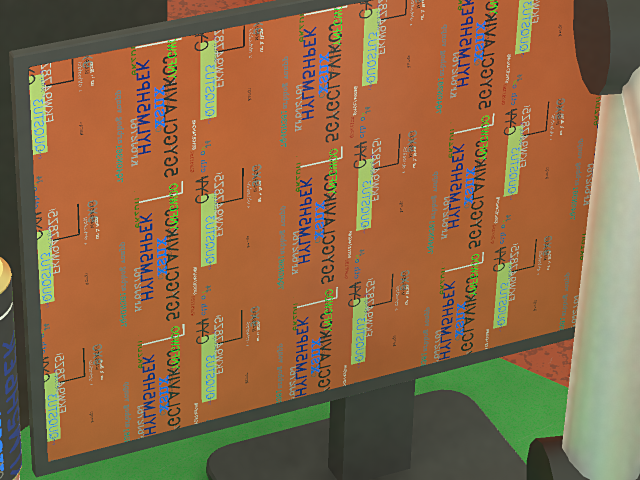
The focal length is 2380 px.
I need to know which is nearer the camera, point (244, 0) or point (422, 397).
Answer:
point (422, 397)
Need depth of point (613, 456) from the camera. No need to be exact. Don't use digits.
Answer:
five feet
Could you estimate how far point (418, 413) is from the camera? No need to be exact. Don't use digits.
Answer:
six feet
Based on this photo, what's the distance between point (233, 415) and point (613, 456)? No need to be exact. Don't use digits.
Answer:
one foot
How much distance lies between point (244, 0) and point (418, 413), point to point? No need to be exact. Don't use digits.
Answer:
eight feet
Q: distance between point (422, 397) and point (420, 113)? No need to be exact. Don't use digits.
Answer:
one foot
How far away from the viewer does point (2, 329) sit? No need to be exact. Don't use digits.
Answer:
four feet
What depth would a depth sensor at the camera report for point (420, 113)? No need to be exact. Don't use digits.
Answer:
five feet
